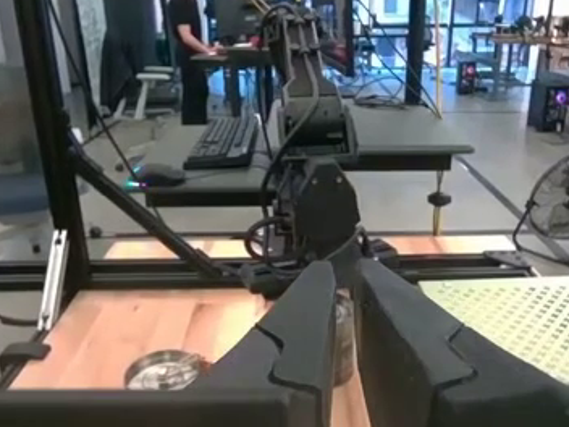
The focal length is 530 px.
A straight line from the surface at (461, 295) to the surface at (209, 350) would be thirty-four centimetres long.
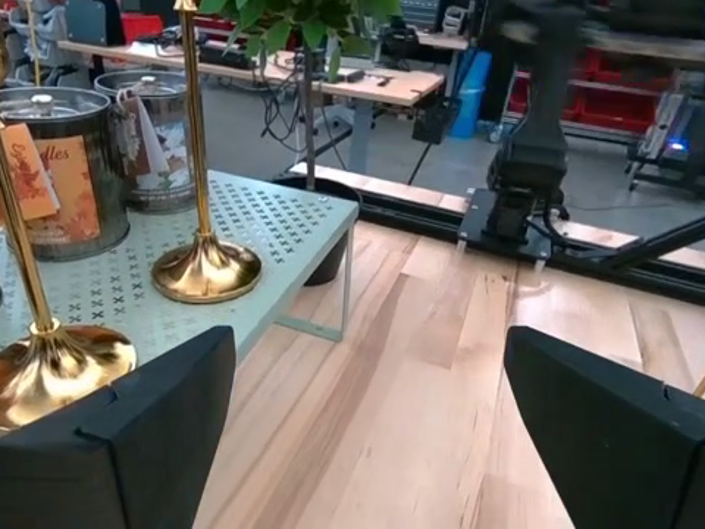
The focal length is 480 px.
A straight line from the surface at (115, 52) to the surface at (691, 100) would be three hundred eighty-six centimetres long.
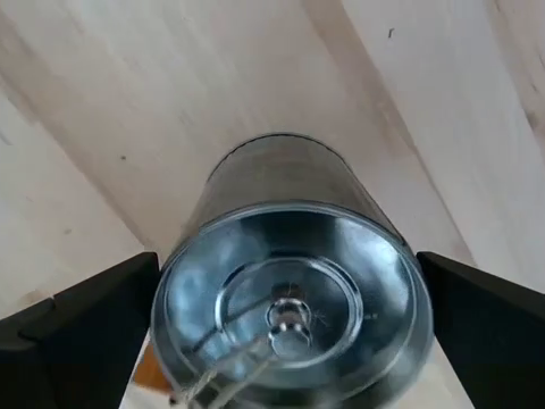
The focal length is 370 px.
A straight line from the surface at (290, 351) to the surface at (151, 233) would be eleven centimetres long.
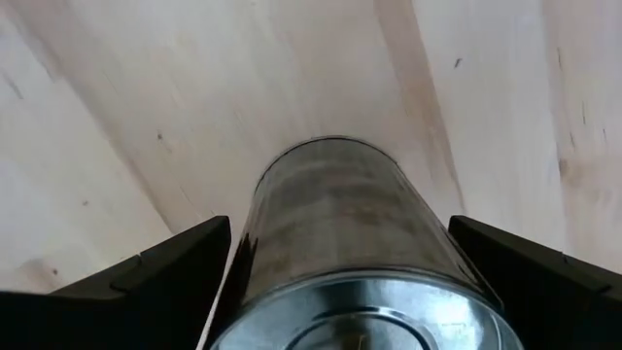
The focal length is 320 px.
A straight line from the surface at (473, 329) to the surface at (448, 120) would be nine centimetres long.
